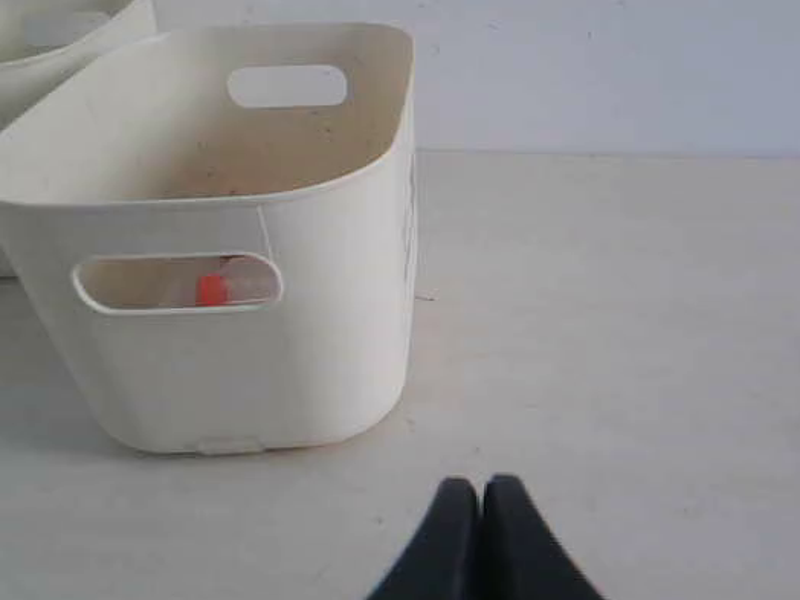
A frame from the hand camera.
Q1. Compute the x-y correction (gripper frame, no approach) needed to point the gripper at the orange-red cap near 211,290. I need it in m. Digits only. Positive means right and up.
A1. (-0.168, -0.070)

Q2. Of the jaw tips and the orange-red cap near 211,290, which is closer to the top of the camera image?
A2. the orange-red cap near 211,290

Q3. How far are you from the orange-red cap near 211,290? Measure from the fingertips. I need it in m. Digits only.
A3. 0.397

